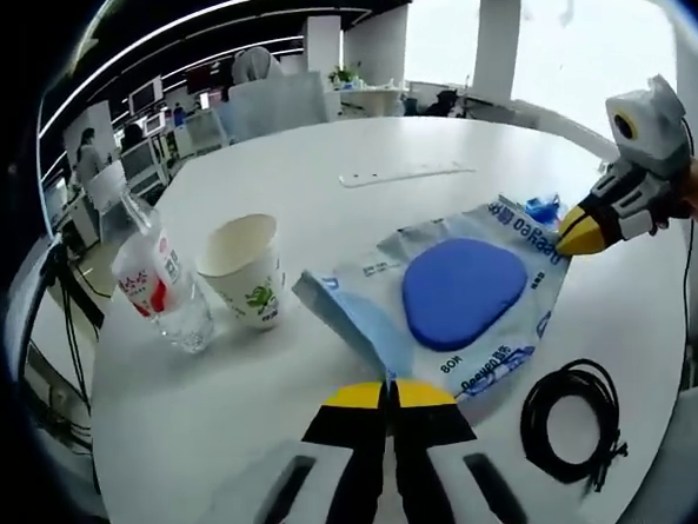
[INFO] more remote of the spot at pixel 457,333 and the spot at pixel 544,372: the spot at pixel 544,372
[INFO] the spot at pixel 519,98 z distance from camera: 1.769 m
[INFO] the spot at pixel 489,302 depth: 0.142 m
[INFO] further back: the spot at pixel 403,230 or the spot at pixel 459,359: the spot at pixel 403,230
[INFO] true distance the spot at pixel 259,323 to the spot at pixel 457,333: 0.159 m
[INFO] the spot at pixel 544,372 → the spot at pixel 519,98 length: 2.956 m
[INFO] the spot at pixel 259,323 distance from lens: 0.203 m
[INFO] the spot at pixel 403,230 to the spot at pixel 489,302 straight line: 0.084 m
